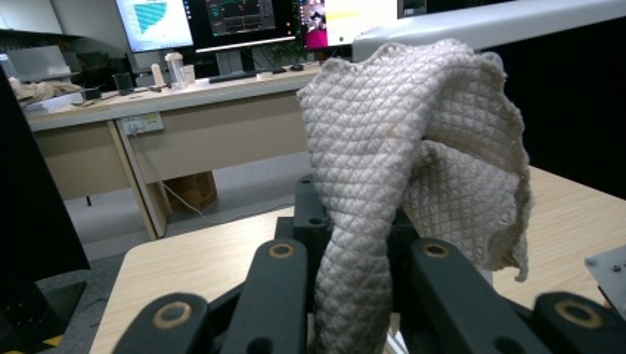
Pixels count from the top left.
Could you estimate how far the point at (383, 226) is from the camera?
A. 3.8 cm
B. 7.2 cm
B. 7.2 cm
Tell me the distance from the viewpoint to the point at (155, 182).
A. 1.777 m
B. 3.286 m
A. 1.777 m
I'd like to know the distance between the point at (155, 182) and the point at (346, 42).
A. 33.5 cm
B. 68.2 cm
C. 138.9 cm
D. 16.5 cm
C. 138.9 cm
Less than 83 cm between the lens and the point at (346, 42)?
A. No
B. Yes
A. No
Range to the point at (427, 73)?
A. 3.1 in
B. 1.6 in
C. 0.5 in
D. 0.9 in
A. 3.1 in
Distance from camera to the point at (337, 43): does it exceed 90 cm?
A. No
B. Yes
B. Yes
